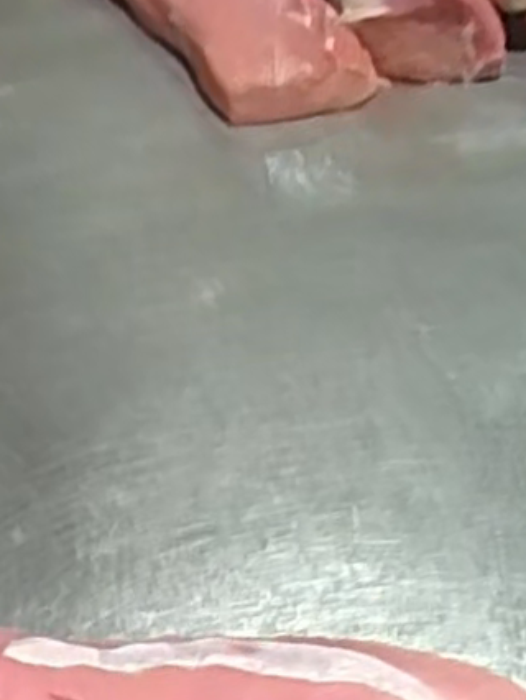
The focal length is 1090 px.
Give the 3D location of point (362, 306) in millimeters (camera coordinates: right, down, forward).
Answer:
(72, -30, 803)

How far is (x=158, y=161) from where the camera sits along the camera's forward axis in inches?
35.80

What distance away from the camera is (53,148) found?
2.942ft

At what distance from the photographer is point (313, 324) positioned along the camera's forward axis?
78.3 centimetres

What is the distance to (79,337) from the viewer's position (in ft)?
2.419

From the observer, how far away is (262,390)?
0.712m

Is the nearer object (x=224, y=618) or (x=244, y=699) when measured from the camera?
(x=244, y=699)

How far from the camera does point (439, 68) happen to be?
955 millimetres

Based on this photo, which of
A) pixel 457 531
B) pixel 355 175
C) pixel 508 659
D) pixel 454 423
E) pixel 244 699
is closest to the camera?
pixel 244 699

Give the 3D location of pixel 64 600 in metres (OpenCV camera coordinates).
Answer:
(-0.110, 0.139, 0.592)

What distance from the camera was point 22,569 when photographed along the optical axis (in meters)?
0.606

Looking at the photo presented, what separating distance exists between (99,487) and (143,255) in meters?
0.270

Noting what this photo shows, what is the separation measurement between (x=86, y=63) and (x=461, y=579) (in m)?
0.546

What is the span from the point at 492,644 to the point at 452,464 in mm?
131

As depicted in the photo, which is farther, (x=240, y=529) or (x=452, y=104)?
(x=452, y=104)

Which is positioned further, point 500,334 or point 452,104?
point 452,104

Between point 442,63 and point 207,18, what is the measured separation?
0.199 m

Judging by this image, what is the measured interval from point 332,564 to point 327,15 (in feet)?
1.709

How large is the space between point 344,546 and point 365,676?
12.1 centimetres

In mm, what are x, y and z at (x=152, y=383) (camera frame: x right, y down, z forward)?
(-73, 23, 721)

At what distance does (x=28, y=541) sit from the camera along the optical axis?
621 mm

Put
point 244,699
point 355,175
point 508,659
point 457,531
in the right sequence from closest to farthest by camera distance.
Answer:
point 244,699 → point 508,659 → point 457,531 → point 355,175

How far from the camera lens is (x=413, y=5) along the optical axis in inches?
37.41
